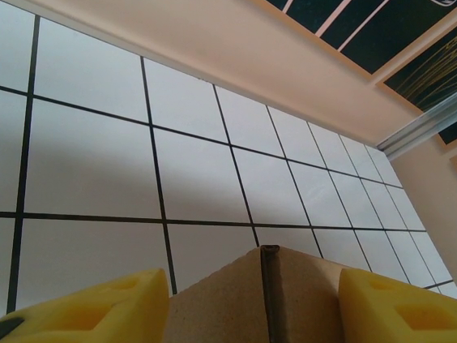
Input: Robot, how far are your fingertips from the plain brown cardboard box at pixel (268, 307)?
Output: 1.0 cm.
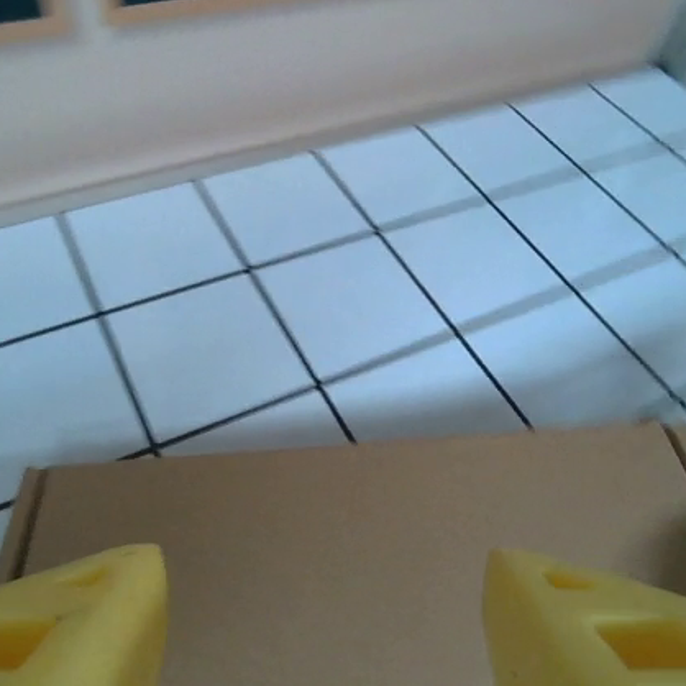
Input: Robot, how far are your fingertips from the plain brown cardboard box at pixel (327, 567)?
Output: 16.1 cm.
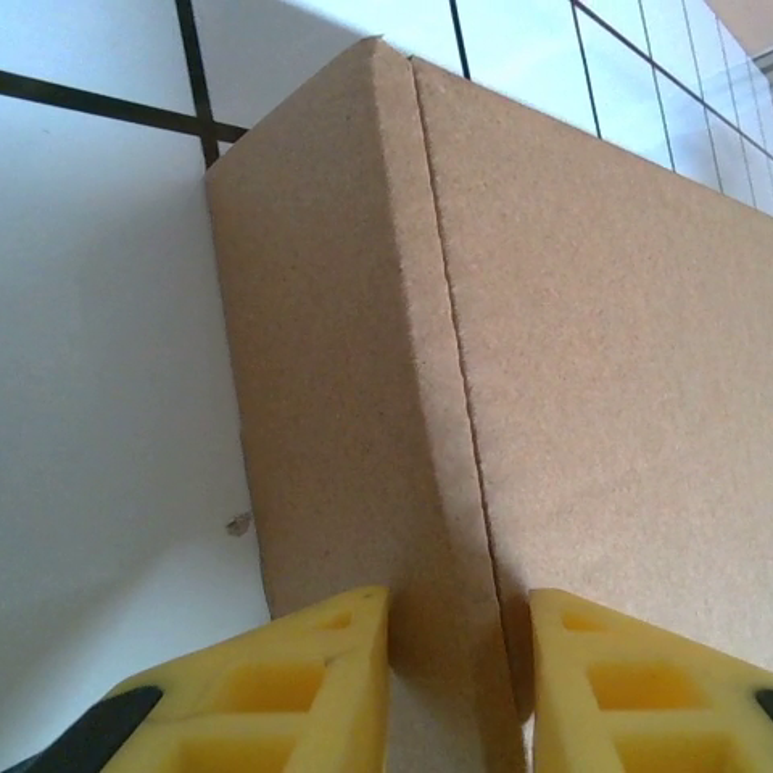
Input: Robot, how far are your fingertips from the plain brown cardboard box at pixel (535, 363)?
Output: 4.2 cm.
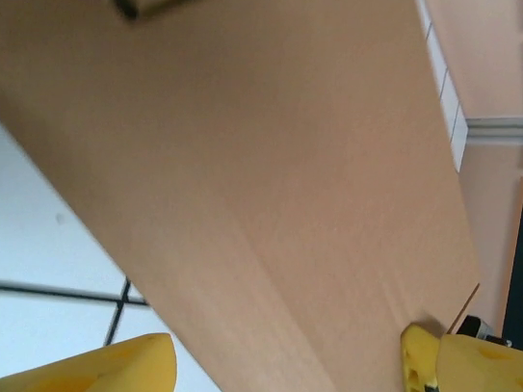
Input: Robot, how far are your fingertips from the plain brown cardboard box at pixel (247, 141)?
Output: 9.4 cm.
